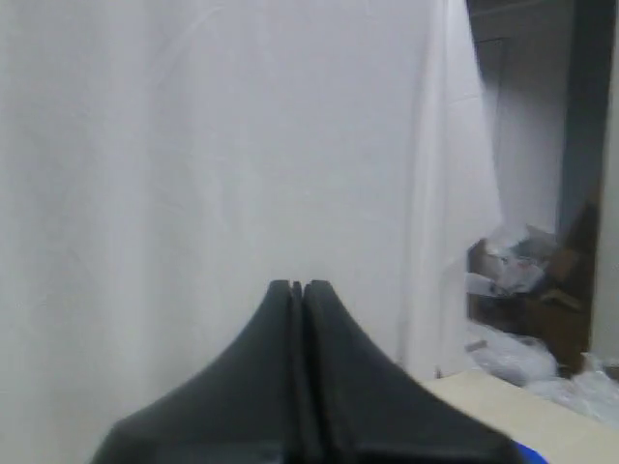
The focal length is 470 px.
The distance from the camera to the surface at <420, 367> is 1000 millimeters.
Seen from the camera, the surface at <344, 417> lies at a depth of 60 millimeters.
The surface at <437, 335> is at a depth of 1012 millimeters.
How much farther the surface at <451, 387> is than the surface at <223, 386> from the camera: 947 millimeters.
